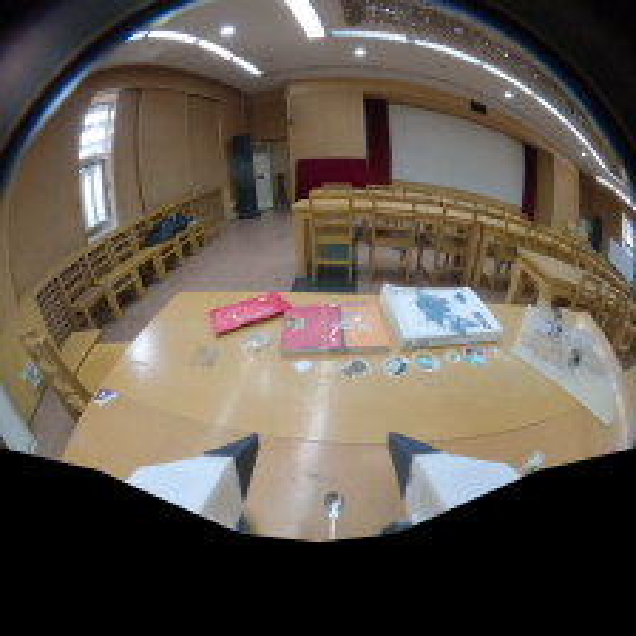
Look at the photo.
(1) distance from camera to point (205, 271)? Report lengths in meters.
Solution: about 2.791m
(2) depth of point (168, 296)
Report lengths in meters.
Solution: about 2.323m
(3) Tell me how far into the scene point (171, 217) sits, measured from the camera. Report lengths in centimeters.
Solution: about 286.4cm
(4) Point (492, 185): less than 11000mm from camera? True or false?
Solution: true
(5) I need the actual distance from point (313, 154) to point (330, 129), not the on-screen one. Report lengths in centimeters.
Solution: about 79.3cm
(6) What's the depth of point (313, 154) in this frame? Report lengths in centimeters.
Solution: about 492.3cm
